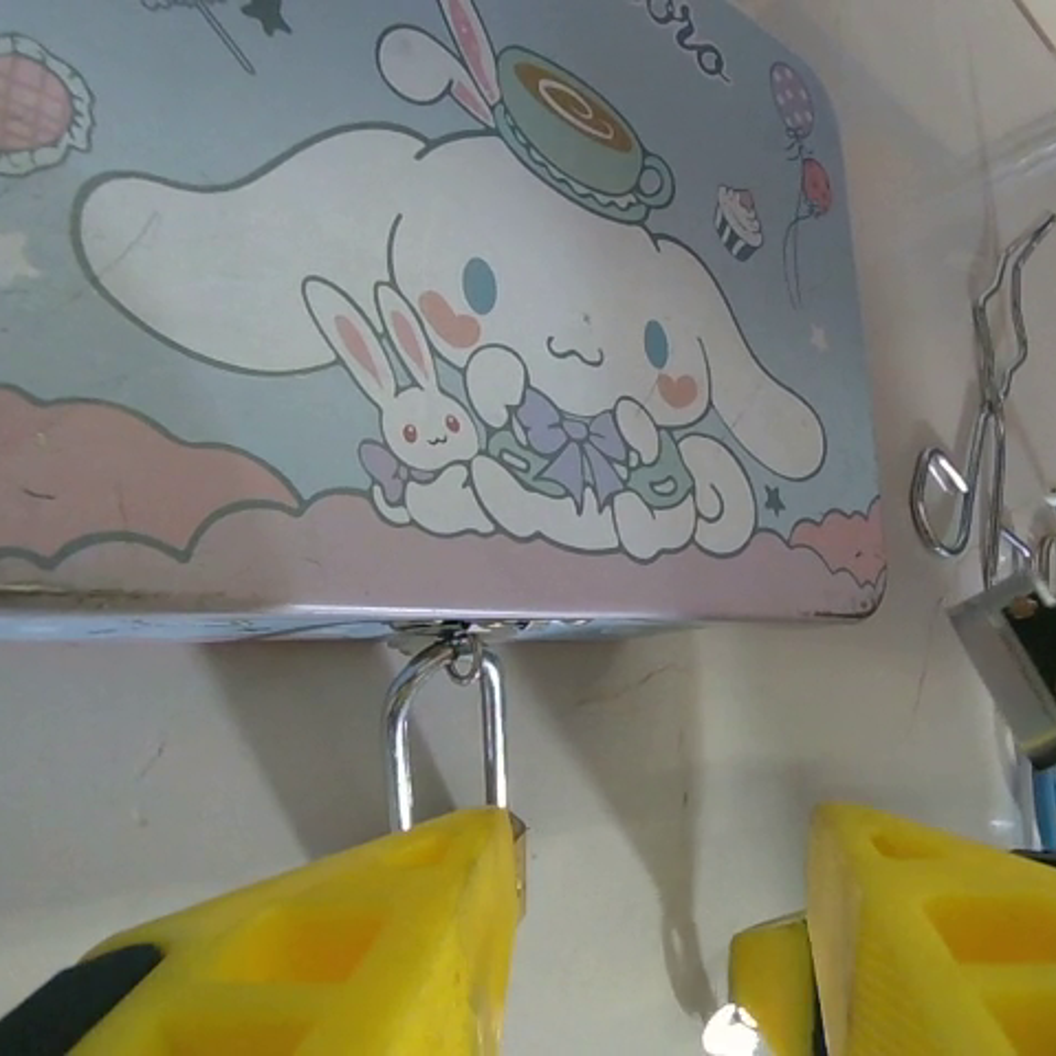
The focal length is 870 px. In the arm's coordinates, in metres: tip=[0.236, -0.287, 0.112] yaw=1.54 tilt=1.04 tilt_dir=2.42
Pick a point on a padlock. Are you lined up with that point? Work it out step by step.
Padlock: pixel (460, 654)
Spot straight below the gripper: (271, 820)
Gap right in the picture ≈ 0.010 m
Gap up in the picture ≈ 0.027 m
Picture right, in the arm's axes = (cos(yaw), sin(yaw)) = (cos(1.54), sin(1.54)) = (0.031, 1.000)
Picture up, in the arm's axes = (-sin(yaw), cos(yaw)) = (-1.000, 0.031)
Move = gap right * picture right + gap up * picture up = 0.010 * (0.031, 1.000) + 0.027 * (-1.000, 0.031) = (-0.027, 0.011) m
Target = tip + move = (0.236, -0.287) + (-0.027, 0.011) = (0.209, -0.276) m
Length of the move = sqrt((-0.027)^2 + 0.011^2) = 0.029 m
Lined up (within 0.02 m)? 0.029 >= 0.02, so no
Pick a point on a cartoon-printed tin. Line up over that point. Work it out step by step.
Cartoon-printed tin: pixel (364, 317)
Spot straight below the gripper: (271, 820)
Gap right in the picture ≈ -0.027 m, after correcting for the viewing angle (in raw pixels, the point is right of the landing spot)
Gap up in the picture ≈ 0.063 m
Picture right, in the arm's axes = (cos(yaw), sin(yaw)) = (cos(1.54), sin(1.54)) = (0.031, 1.000)
Picture up, in the arm's axes = (-sin(yaw), cos(yaw)) = (-1.000, 0.031)
Move = gap right * picture right + gap up * picture up = -0.027 * (0.031, 1.000) + 0.063 * (-1.000, 0.031) = (-0.064, -0.025) m
Target = tip + move = (0.236, -0.287) + (-0.064, -0.025) = (0.172, -0.312) m
Length of the move = sqrt((-0.064)^2 + (-0.025)^2) = 0.069 m
Lined up to begin with (within 0.02 m)? 0.069 >= 0.02, so no
